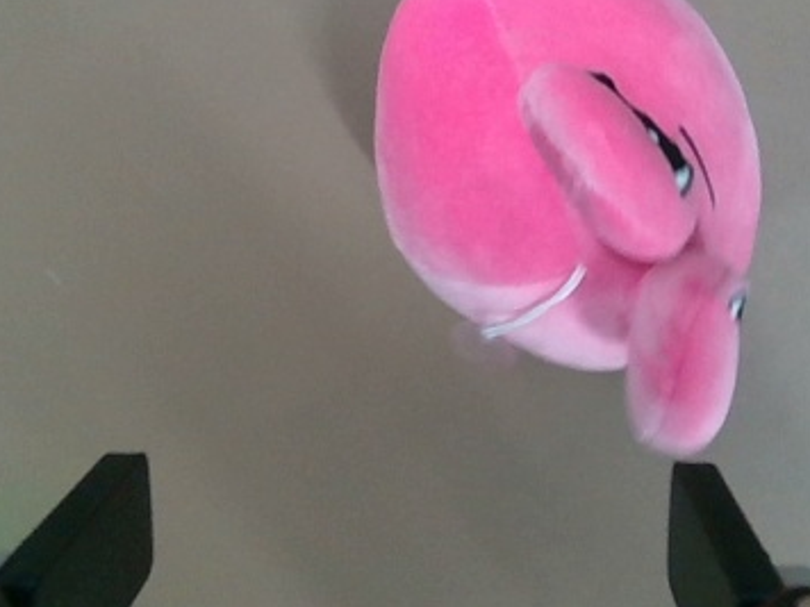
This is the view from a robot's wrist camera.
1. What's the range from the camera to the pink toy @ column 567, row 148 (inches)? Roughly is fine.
The depth is 9 inches.
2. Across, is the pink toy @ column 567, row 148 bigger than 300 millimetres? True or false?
false
